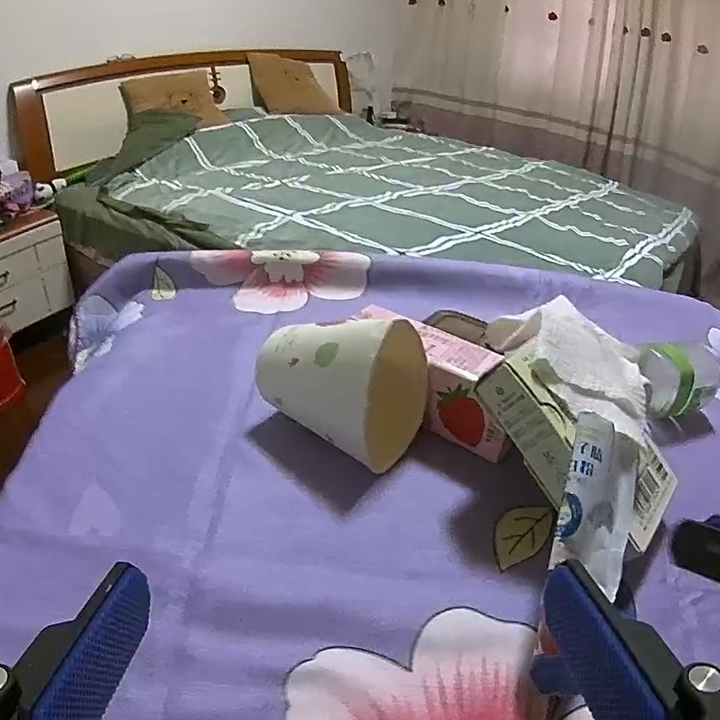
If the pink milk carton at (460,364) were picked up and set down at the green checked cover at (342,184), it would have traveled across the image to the left.
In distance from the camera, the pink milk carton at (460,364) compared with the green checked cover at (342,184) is closer.
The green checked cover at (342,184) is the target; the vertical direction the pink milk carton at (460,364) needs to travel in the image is up.
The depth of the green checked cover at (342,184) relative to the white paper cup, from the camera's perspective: farther.
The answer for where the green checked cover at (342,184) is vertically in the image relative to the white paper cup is up.
